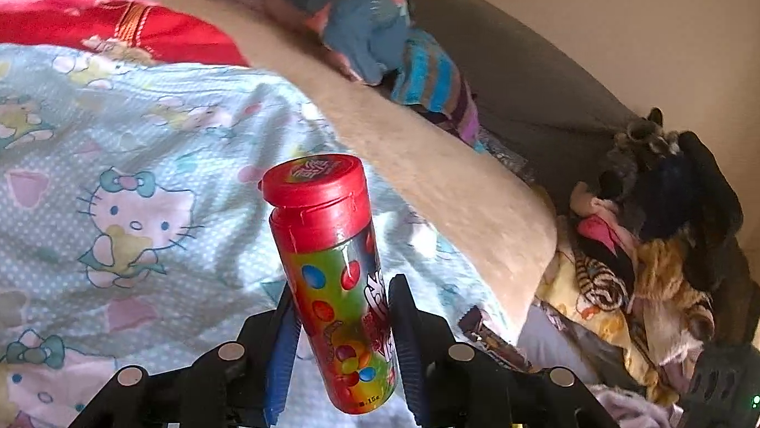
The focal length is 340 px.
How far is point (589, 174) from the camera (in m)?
1.194
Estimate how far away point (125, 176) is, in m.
0.238
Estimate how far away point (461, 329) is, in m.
0.315
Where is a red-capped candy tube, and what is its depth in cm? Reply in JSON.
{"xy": [336, 277], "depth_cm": 8.9}
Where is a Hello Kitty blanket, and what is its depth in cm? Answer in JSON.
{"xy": [66, 200], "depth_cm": 18.9}
